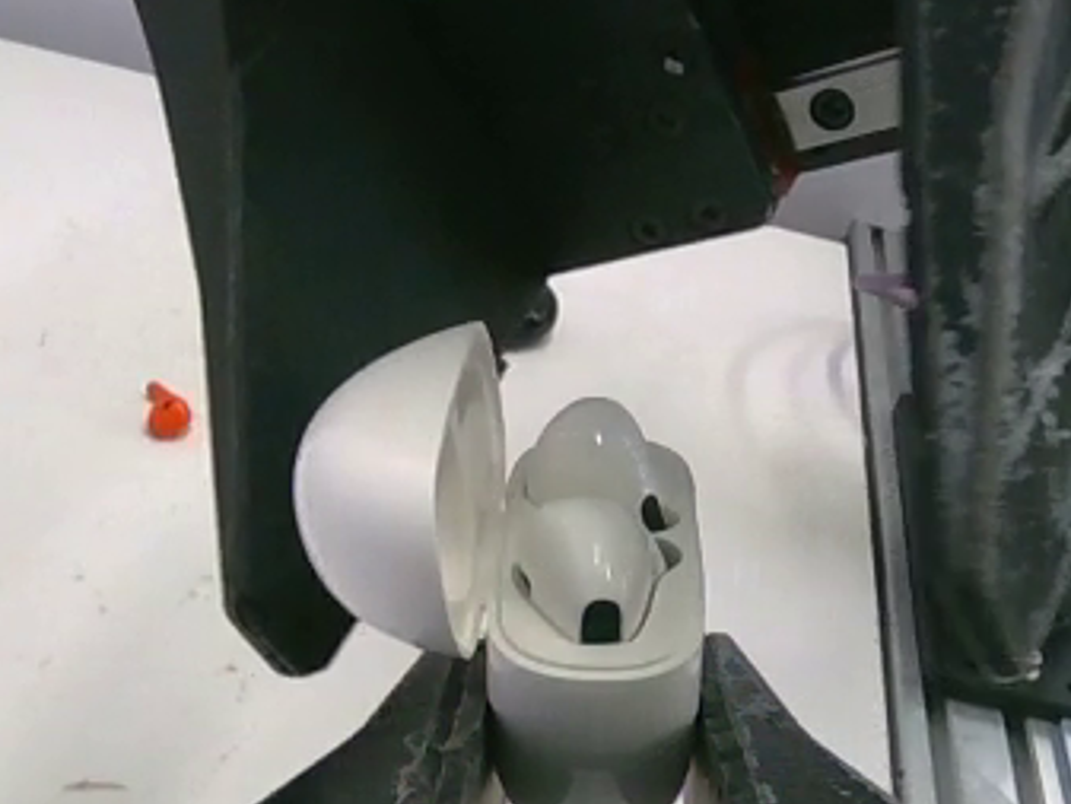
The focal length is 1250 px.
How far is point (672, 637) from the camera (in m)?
0.112
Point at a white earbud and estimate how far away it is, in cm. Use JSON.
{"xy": [583, 554], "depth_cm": 11.5}
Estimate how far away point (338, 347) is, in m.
0.145
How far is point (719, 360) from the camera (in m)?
0.598
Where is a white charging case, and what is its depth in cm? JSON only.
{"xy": [408, 500], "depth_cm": 11.1}
